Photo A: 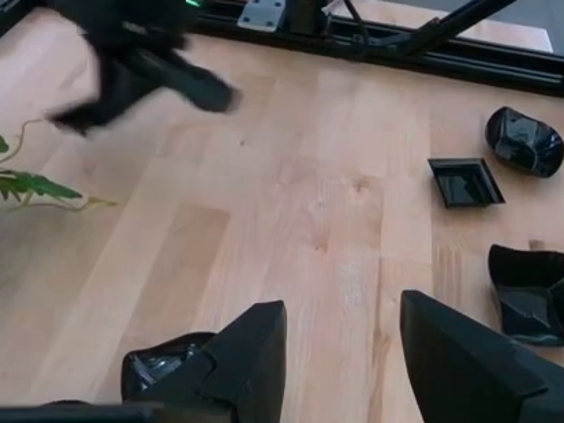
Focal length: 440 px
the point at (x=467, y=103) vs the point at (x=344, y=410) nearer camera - The point at (x=344, y=410)
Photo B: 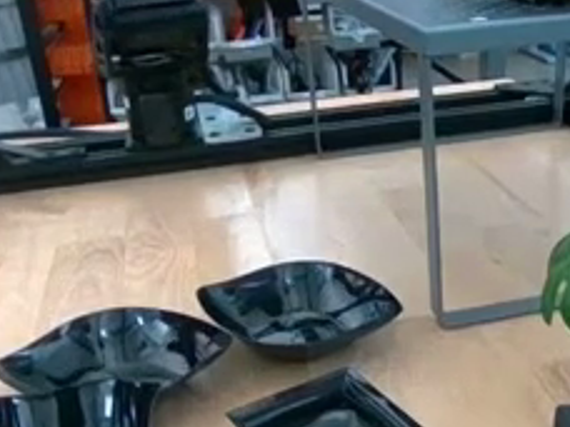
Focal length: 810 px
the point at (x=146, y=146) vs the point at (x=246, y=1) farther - The point at (x=246, y=1)
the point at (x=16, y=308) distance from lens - 491 mm
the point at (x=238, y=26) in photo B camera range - 2282 mm
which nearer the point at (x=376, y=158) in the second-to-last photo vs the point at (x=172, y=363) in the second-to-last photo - The point at (x=172, y=363) in the second-to-last photo
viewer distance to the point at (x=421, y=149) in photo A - 478 mm
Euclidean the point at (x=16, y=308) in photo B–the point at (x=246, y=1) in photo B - 1872 mm
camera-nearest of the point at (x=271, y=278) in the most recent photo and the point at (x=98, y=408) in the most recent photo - The point at (x=98, y=408) in the most recent photo
